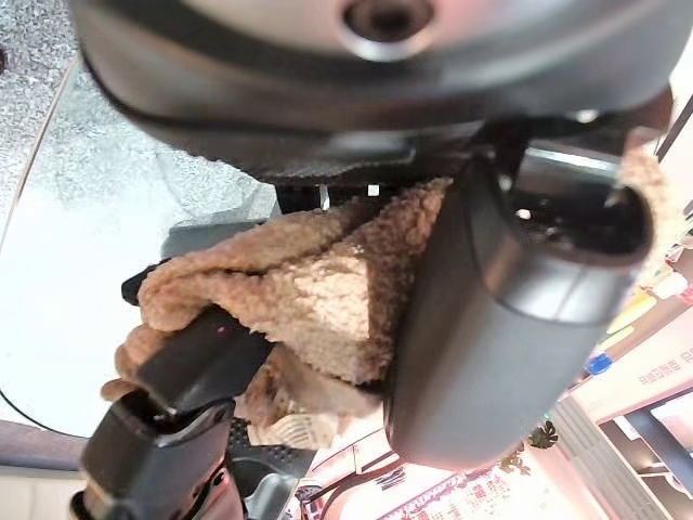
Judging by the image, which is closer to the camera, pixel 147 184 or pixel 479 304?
pixel 479 304

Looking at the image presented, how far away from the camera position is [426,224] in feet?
0.277

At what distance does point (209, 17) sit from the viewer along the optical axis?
0.044 m

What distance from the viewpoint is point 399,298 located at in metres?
0.087

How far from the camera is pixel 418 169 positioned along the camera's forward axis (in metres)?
0.072

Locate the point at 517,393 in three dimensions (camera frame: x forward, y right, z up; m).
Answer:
(0.067, 0.032, -0.025)

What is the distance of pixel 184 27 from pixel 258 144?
0.021 m

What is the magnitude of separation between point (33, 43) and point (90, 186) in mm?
220

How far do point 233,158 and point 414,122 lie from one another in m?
0.037

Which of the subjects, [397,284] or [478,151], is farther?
[397,284]

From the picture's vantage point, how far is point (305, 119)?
0.186 feet

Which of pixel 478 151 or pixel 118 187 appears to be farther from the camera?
pixel 118 187

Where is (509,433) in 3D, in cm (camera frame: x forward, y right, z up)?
(7.6, 3.4, -3.7)

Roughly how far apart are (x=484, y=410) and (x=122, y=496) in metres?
0.133

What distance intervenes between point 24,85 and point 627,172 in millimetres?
691

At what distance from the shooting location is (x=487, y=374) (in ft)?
0.214

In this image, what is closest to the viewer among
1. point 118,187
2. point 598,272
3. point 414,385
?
point 598,272

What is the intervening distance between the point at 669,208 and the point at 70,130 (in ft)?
2.321

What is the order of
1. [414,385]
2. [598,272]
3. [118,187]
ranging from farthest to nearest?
[118,187]
[414,385]
[598,272]

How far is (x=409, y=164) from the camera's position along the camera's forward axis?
0.068 m

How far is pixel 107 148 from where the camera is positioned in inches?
21.28

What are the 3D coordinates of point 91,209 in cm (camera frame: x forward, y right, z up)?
(59.9, -49.8, 11.8)

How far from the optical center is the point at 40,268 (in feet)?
2.111
